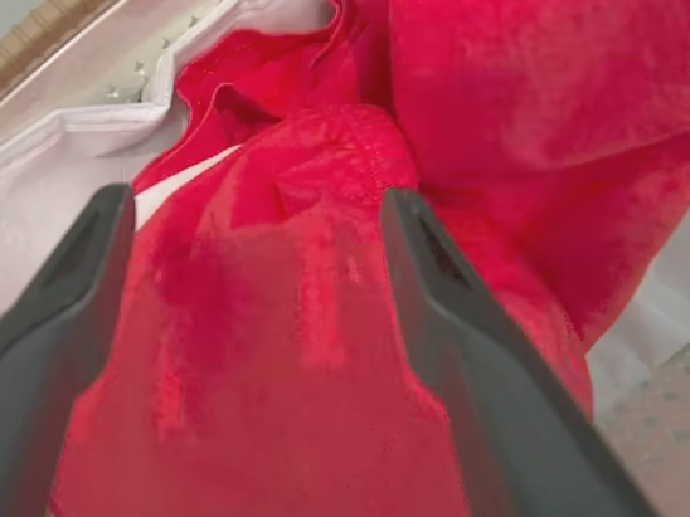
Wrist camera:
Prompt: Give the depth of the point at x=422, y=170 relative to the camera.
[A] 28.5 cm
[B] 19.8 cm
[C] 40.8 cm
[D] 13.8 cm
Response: B

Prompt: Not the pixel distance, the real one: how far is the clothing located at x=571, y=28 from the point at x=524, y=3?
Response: 1.4 cm

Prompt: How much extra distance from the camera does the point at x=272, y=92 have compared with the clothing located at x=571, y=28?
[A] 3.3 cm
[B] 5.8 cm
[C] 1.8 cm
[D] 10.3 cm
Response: B

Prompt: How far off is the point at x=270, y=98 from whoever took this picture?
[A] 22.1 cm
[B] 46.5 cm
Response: A

